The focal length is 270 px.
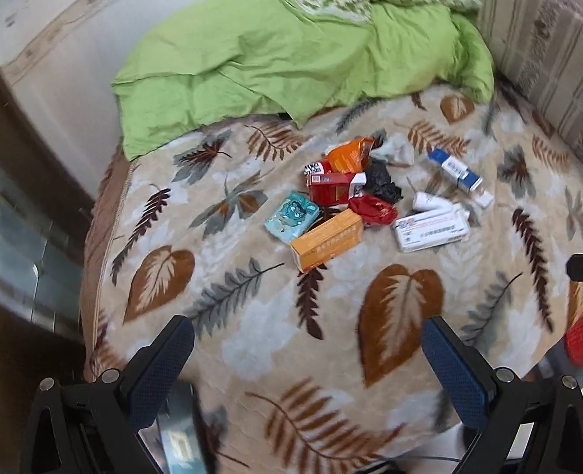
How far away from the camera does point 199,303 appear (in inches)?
14.63

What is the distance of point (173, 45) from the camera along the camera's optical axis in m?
0.478

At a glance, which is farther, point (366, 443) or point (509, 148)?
point (509, 148)

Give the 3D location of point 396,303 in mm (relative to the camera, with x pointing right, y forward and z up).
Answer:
(137, 325, -87)

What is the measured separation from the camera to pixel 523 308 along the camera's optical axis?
10.65 inches

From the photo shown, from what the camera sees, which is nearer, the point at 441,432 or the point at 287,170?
the point at 441,432

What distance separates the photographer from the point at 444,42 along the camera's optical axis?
0.502 m

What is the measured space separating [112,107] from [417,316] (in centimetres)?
108.4

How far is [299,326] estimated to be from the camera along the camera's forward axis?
33.1cm

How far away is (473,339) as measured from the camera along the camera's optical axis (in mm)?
271

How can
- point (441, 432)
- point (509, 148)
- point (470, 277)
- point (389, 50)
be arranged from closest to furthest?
point (441, 432)
point (470, 277)
point (509, 148)
point (389, 50)

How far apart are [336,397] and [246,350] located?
130 millimetres

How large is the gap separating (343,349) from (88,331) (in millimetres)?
467

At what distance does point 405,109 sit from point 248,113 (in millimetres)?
379

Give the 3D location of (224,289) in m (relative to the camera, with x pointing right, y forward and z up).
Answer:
(-0.098, 0.378, -0.076)

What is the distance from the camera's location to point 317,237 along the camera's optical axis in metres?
0.348

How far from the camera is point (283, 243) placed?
1.335 ft

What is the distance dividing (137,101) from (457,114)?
2.721 feet

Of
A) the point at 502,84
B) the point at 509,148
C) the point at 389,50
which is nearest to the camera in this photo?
the point at 509,148

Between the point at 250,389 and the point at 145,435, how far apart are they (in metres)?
0.194

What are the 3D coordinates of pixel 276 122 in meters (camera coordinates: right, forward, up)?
(-0.036, 0.585, 0.265)

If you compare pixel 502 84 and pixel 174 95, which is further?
pixel 502 84

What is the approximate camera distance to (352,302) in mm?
338
